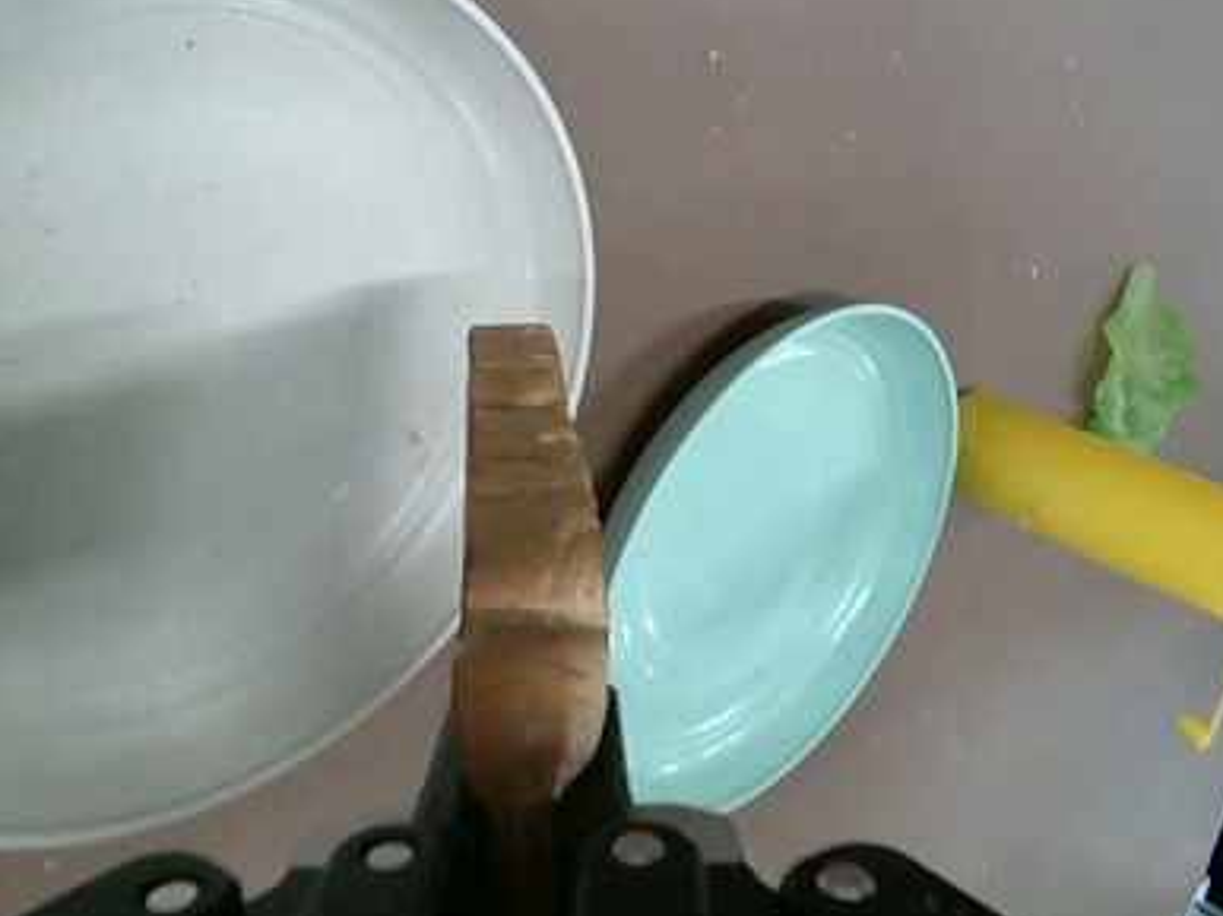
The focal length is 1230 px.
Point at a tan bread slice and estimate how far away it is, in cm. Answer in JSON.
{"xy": [533, 534], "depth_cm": 14.9}
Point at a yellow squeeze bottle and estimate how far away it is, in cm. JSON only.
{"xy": [1142, 511], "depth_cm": 48.4}
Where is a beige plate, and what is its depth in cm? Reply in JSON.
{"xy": [68, 378], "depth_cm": 24.3}
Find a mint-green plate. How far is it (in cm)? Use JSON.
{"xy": [781, 546], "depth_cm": 47.1}
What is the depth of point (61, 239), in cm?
23.4
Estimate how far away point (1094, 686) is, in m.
0.83
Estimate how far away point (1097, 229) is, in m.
0.59
